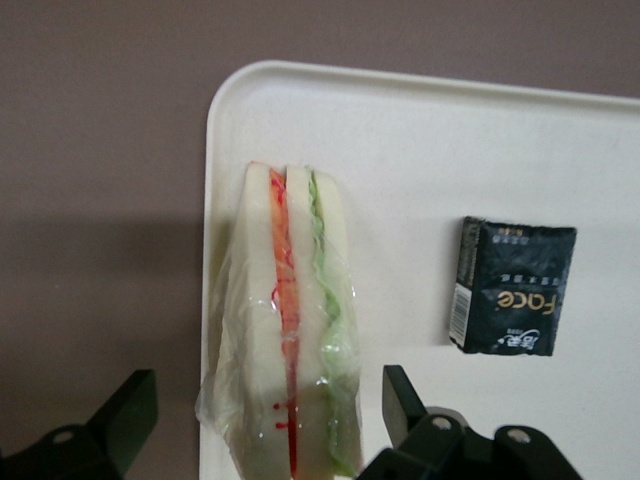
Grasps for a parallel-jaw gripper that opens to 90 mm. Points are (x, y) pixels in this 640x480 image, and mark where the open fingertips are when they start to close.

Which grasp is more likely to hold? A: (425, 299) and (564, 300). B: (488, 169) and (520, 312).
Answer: A

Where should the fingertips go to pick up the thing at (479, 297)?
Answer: [[423, 312], [562, 322]]

